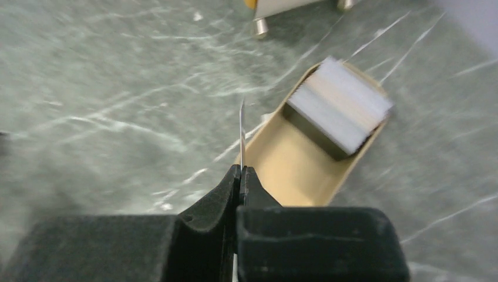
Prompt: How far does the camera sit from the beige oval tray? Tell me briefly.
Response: Somewhere near 11.9 in.

